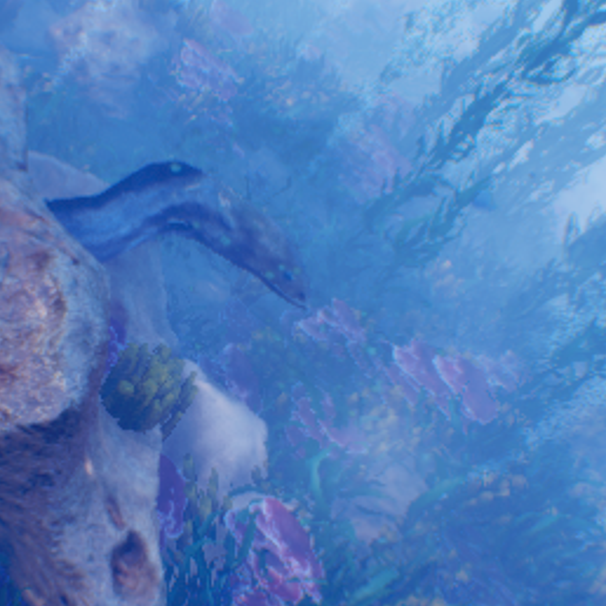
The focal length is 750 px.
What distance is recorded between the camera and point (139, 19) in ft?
42.5

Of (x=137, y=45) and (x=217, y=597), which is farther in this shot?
(x=137, y=45)

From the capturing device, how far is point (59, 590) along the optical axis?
5267 millimetres

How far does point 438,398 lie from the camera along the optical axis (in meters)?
10.6

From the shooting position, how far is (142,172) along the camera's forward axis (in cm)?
794

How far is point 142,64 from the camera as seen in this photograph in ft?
39.9

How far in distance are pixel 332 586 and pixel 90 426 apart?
3.41m

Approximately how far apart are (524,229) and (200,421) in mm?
14489

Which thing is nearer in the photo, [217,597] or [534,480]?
[217,597]

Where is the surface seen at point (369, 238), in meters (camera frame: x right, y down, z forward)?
(1.09, -1.08, 14.09)

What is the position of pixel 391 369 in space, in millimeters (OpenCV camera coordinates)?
(1139, 984, 10625)

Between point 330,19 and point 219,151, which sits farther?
point 330,19

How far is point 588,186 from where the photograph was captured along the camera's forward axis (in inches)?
1224

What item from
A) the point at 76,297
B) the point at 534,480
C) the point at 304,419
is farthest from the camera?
the point at 534,480

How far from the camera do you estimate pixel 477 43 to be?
14782 millimetres

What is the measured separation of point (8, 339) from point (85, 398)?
2.20 feet

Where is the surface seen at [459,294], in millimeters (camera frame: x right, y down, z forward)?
(2890, -58, 15245)

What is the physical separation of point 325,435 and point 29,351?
5.35 m

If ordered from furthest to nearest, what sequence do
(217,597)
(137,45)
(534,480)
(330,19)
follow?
1. (330,19)
2. (137,45)
3. (534,480)
4. (217,597)

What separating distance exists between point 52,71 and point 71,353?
856 cm

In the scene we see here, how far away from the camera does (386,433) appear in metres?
10.3

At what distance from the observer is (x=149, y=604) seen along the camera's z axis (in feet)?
18.1

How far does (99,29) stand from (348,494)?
26.6 feet
